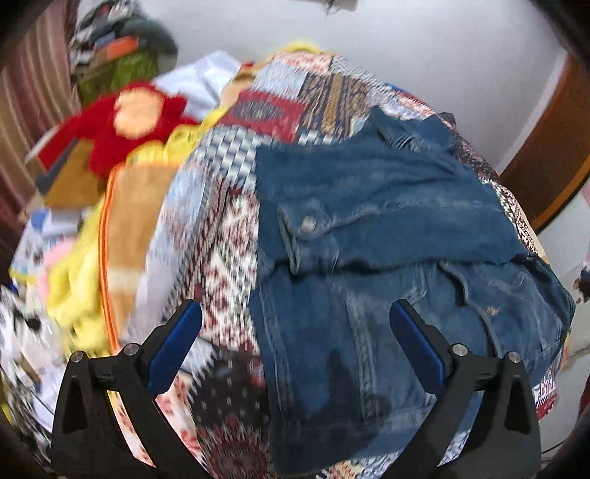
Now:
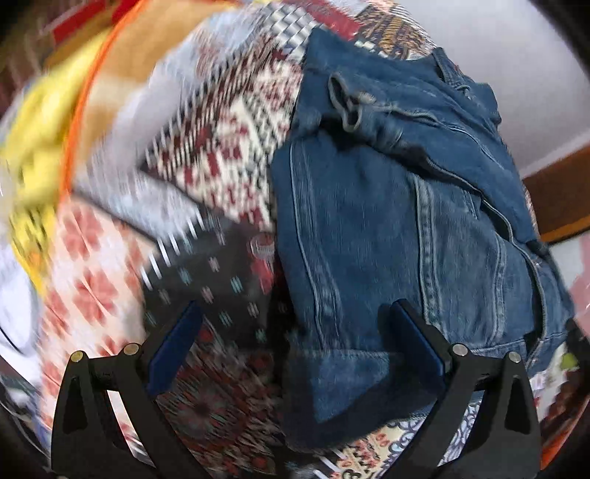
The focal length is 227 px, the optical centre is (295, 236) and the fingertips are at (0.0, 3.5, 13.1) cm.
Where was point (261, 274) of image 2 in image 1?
[258, 383]
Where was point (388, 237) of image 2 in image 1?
[333, 347]
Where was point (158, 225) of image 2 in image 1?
[189, 362]
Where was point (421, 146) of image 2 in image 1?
[358, 257]
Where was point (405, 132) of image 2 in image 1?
[343, 250]
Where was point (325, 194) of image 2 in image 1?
[287, 325]
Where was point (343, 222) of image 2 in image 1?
[302, 342]
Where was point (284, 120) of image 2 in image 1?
[252, 262]
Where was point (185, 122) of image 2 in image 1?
[183, 283]
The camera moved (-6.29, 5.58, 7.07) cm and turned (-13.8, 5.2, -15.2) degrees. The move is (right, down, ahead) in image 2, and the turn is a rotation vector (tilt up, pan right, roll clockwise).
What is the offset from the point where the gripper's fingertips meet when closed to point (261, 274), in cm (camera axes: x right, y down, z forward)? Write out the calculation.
Match in image 1: (258, 383)
Lens distortion: too large to triangulate
Estimated depth: about 13.6 cm
Right of the camera = (x - centre x) * depth / focal length = (261 - 295) * 13.6 / 227 = -2.0 cm
Down from the camera = (y - centre y) * depth / focal length = (274 - 236) * 13.6 / 227 = 2.3 cm
From the fingertips = (right, down, depth) - fingertips = (-2.0, 2.3, 13.6) - (0.0, 3.5, 13.1) = (-2.0, -1.2, 0.5) cm
Would closing now pinch that exact spot? maybe
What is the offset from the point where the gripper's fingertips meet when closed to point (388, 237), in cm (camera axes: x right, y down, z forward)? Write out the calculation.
Match in image 1: (333, 347)
Lens distortion: small
Corrected for the turn = (333, 347) rotated by (13.8, -5.2, 15.2) degrees = (289, 288)
Shift in x = 289 - 388 = -99 px
Pixels from centre = 289 - 295 = -6 px
Depth = (focal length * move right - pixels from centre * move ahead) / shift = (227 * (-6.29) - (-6) * 7.07) / (-99) = (-1427.83 - (-42.42)) / (-99) = -1385.41 / (-99) = 14.0 cm
Right of the camera: about 6.1 cm
Down from the camera: about 0.0 cm
From the fingertips = (right, down, depth) - fingertips = (6.1, 0.0, 14.0) - (0.0, 3.5, 13.1) = (6.1, -3.5, 0.9) cm
Would closing now pinch that exact spot? no
